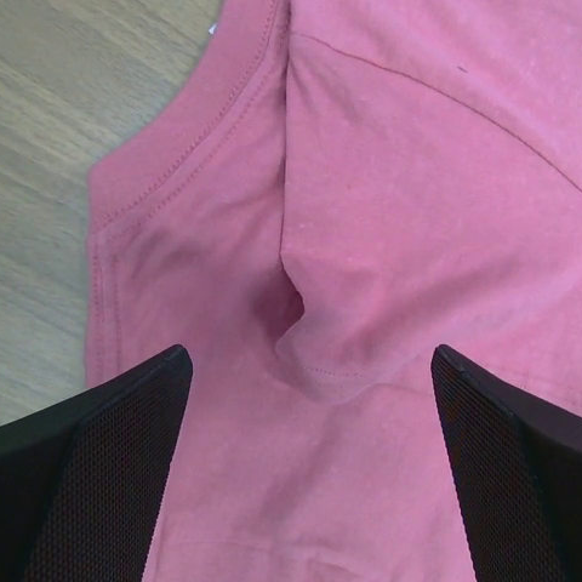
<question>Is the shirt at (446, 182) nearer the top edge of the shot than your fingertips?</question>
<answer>Yes.</answer>
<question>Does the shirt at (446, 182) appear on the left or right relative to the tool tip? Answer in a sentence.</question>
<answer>Aligning the TCP with the shirt at (446, 182) requires a shift to the right.</answer>
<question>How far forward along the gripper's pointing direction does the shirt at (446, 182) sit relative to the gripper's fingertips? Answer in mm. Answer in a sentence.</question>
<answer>The approach depth from the fingertips to the shirt at (446, 182) is about 109 mm.</answer>
